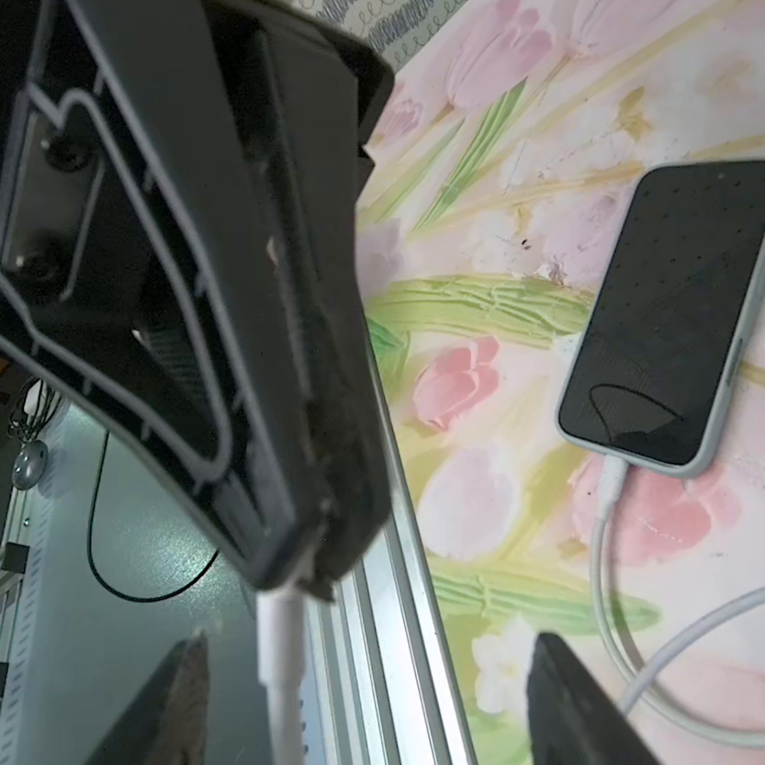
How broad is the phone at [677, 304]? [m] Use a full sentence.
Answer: From the image, the width of the phone at [677, 304] is estimated at 0.07 meters.
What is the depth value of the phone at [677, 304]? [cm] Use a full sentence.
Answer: The phone at [677, 304] sits 30 centimeters from the camera.
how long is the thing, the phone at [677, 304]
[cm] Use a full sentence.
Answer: The object referred to as the phone at [677, 304] is roughly 15 centimeters long.
